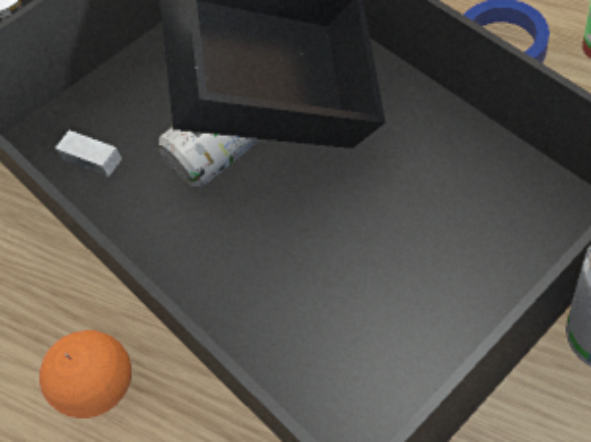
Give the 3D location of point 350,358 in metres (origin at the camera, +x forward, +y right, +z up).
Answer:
(0.757, 0.051, -0.126)

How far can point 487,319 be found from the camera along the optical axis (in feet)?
2.473

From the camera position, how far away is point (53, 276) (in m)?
0.859

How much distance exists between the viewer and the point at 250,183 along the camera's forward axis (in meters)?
0.877

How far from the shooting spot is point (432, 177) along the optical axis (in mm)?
845

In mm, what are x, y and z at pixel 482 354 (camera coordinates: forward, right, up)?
(615, 142, -102)

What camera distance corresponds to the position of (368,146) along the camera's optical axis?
879mm

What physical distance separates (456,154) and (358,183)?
0.108m

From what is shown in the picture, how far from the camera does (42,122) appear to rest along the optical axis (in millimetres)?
965

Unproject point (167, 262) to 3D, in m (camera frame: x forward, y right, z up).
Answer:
(0.843, -0.125, -0.041)

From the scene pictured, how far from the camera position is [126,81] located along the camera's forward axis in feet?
3.214

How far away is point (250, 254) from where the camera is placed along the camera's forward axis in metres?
0.832

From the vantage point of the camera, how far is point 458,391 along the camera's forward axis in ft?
2.044
